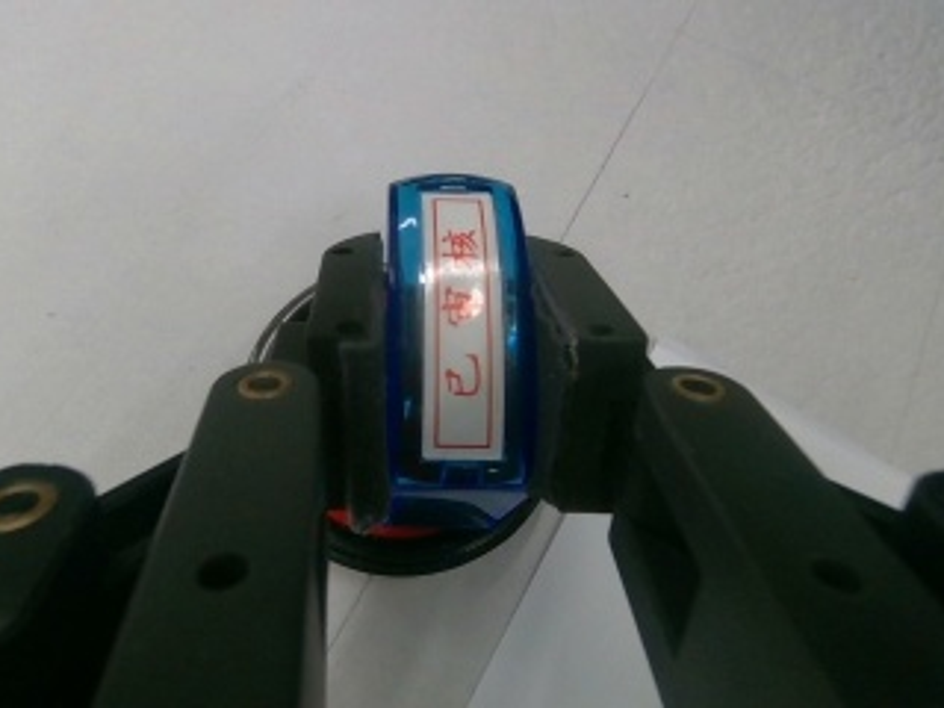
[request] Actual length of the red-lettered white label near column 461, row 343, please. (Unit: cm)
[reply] 4.2 cm.
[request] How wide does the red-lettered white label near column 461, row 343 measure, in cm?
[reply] 1.1 cm.
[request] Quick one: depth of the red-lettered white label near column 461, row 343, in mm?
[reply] 96 mm.
